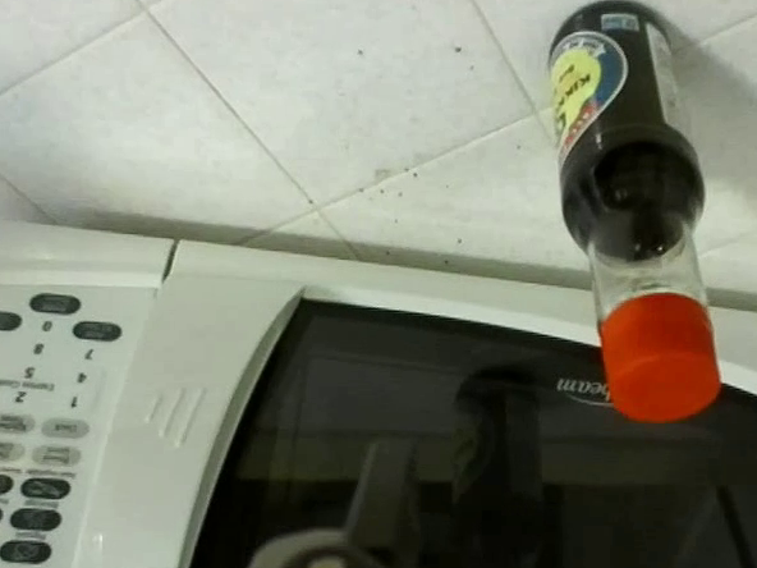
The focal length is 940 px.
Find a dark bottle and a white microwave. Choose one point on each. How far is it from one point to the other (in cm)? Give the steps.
Dark bottle: pixel (631, 175), depth ≈ 29.4 cm
White microwave: pixel (154, 395), depth ≈ 33.0 cm
Difference in the image plane ≈ 17.6 cm
Depth difference = 33.0 - 29.4 = 3.6 cm
Straight-line distance = sqrt(difference in the image plane^2 + depth difference^2) = sqrt(17.6^2 + 3.6^2) = 18.0 cm
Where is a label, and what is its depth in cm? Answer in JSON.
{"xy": [586, 60], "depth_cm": 33.1}
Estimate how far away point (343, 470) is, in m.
0.371
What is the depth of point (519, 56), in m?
0.370
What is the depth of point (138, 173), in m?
0.411
